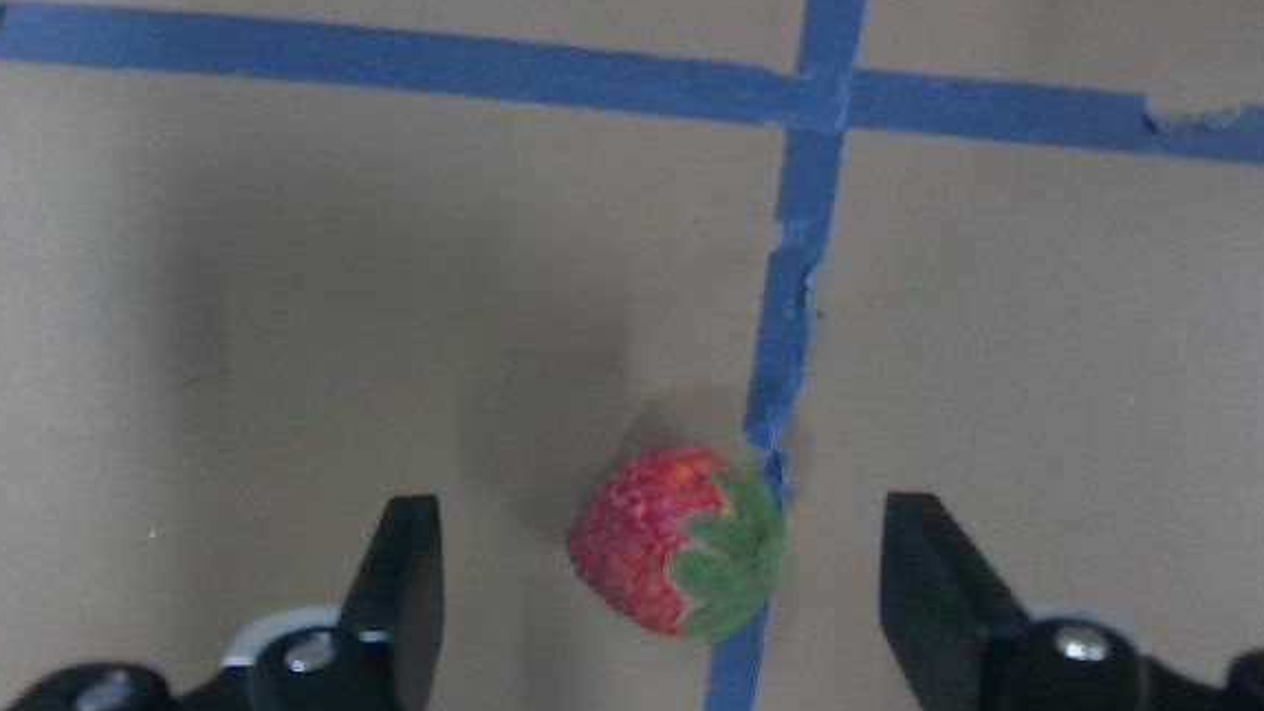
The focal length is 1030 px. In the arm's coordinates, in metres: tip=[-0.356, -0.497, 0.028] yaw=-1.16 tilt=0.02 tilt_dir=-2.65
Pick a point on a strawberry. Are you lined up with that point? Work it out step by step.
Strawberry: pixel (674, 540)
Going straight down, the gripper lands at: (661, 553)
Offset right in the image ≈ 0.002 m
Offset up in the image ≈ 0.002 m
Image right, in the arm's axes = (cos(yaw), sin(yaw)) = (cos(-1.16), sin(-1.16)) = (0.399, -0.917)
Image up, in the arm's axes = (-sin(yaw), cos(yaw)) = (0.917, 0.399)
Move = offset right · image right + offset up · image up = 0.002 · (0.399, -0.917) + 0.002 · (0.917, 0.399) = (0.003, -0.001) m
New position = tip + move = (-0.356, -0.497) + (0.003, -0.001) = (-0.353, -0.498) m
Distance to move = √(0.003² + (-0.001)²) = 0.003 m
Lined up (within 0.02 m)? 0.003 < 0.02, so yes
